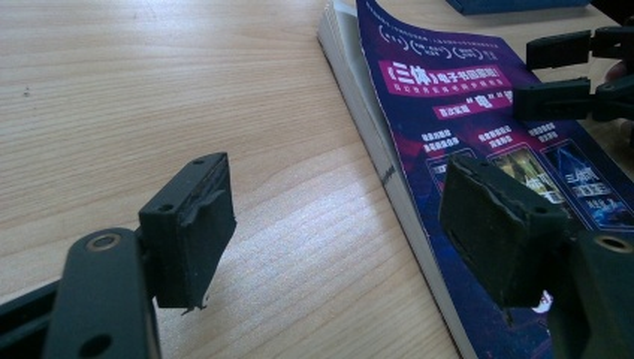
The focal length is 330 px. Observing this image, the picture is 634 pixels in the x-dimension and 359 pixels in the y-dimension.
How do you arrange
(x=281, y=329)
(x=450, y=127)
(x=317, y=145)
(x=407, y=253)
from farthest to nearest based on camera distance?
(x=450, y=127) → (x=317, y=145) → (x=407, y=253) → (x=281, y=329)

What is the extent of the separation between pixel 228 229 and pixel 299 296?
0.049 m

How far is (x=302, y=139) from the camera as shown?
0.178 metres

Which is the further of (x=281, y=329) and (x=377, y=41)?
(x=377, y=41)

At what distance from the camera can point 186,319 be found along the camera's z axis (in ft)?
0.386

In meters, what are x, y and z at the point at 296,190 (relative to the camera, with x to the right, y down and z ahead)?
(-0.010, 0.005, 0.159)

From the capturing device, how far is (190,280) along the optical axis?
7.4 centimetres

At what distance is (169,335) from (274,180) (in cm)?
7.8

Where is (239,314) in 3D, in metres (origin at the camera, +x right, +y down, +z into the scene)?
(-0.029, 0.051, 0.123)

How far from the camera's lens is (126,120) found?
0.157 metres

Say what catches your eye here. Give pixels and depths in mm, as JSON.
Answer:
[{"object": "magazine", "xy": [449, 96], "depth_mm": 218}]

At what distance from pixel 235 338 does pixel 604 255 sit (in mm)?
111

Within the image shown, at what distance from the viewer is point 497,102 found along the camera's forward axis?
0.227 metres

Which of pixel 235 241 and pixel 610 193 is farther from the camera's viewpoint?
pixel 610 193

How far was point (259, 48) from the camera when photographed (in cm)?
21.1

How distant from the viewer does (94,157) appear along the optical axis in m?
0.143

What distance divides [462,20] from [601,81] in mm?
149

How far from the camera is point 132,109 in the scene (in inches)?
6.35
